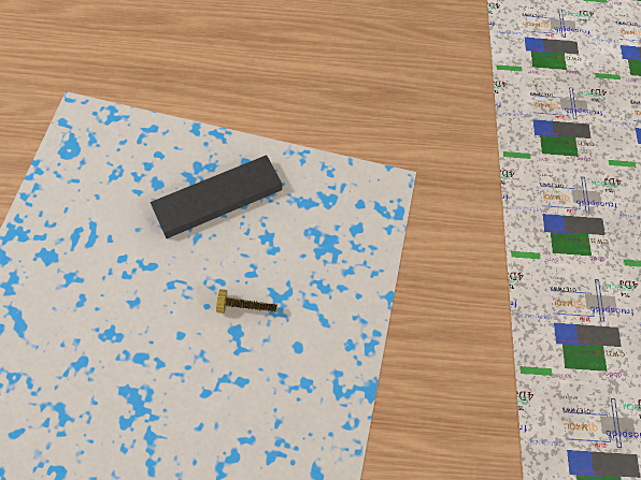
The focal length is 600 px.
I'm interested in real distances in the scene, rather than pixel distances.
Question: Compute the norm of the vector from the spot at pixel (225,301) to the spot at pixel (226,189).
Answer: around 7.5 cm

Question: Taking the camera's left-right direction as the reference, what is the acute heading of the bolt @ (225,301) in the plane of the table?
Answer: around 6 degrees

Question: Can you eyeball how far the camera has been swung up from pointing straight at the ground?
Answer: around 22 degrees

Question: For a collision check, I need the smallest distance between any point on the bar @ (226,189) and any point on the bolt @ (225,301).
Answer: around 4.8 cm

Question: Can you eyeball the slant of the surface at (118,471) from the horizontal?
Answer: around 0 degrees

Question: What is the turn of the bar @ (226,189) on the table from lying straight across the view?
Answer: around 27 degrees

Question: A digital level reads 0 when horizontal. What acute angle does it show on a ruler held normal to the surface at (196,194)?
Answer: around 90 degrees

